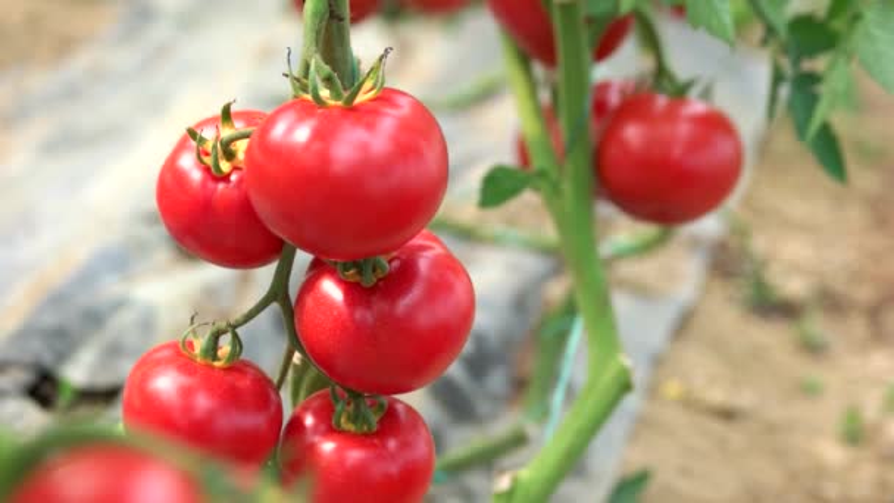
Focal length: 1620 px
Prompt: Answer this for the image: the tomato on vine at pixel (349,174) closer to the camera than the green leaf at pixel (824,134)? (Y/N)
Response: Y

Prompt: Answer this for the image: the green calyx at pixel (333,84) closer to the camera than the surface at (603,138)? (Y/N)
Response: Y

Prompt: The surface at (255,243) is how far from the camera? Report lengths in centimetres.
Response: 62.5 centimetres

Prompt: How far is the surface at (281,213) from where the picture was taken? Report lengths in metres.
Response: 0.583 metres

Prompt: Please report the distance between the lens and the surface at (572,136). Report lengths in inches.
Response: 37.0 inches

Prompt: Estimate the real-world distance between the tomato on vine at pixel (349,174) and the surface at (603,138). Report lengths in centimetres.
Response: 41.5 centimetres

